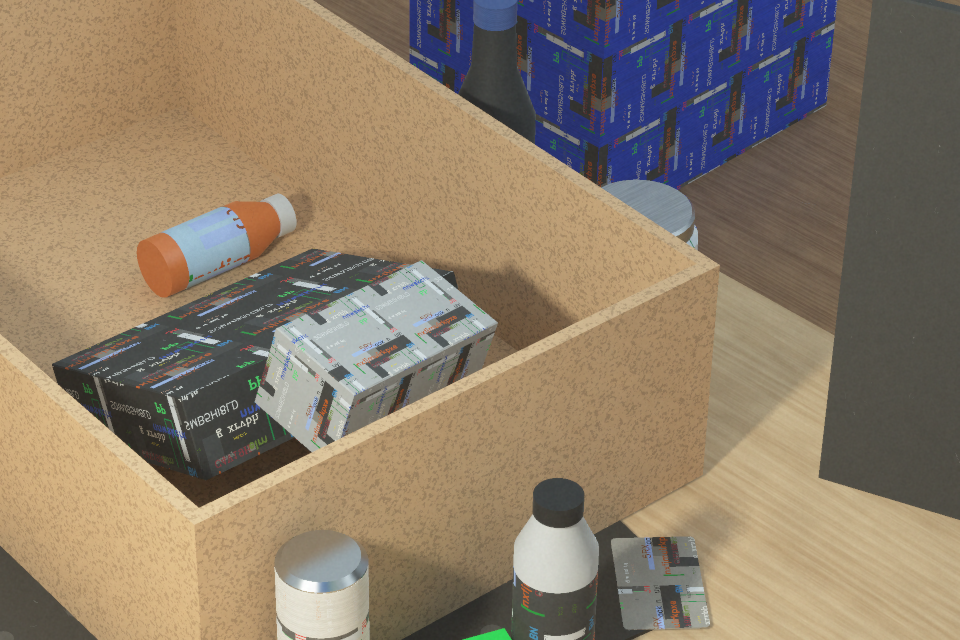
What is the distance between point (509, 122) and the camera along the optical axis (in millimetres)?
1910

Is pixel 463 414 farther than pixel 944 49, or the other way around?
pixel 463 414

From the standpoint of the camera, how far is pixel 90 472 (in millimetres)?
1607

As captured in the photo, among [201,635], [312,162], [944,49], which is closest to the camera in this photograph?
[944,49]

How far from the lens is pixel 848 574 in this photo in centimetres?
175.7

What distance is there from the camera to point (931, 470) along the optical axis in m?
1.559

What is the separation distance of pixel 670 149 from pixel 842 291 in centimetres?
171.2

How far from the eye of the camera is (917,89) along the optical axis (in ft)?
4.687

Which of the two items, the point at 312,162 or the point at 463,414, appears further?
the point at 312,162

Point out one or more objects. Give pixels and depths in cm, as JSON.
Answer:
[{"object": "box", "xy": [372, 355], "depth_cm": 166.3}, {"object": "bottle", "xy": [212, 243], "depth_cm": 197.0}]

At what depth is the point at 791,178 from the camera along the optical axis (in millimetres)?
3301

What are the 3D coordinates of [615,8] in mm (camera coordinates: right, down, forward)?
(148, -341, 3022)

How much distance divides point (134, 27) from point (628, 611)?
26.37 inches

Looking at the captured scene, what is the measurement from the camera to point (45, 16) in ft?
6.739

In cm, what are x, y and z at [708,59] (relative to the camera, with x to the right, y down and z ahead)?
(26.4, -30.1, 319.6)

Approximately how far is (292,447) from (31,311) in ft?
0.803

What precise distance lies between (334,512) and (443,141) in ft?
1.291

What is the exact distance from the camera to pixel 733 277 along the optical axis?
3.134 metres
